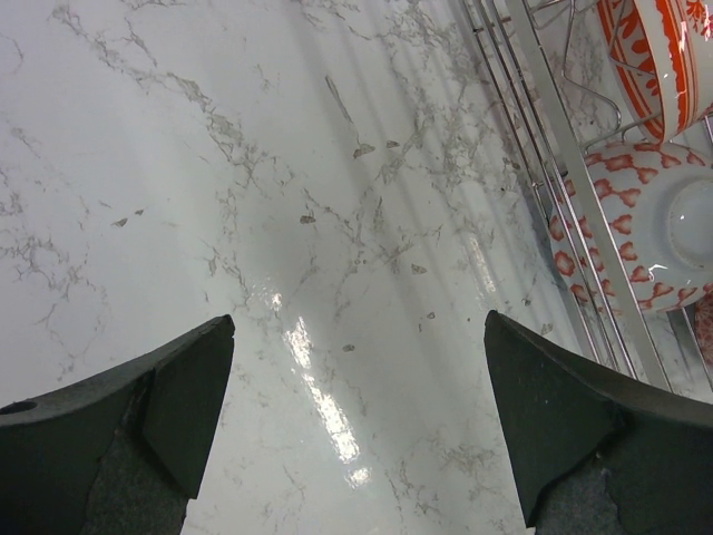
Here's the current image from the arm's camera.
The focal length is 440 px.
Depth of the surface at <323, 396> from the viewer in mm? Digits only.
308
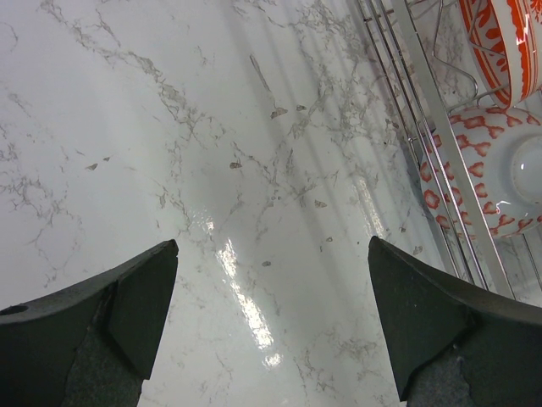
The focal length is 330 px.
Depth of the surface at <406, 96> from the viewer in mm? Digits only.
302
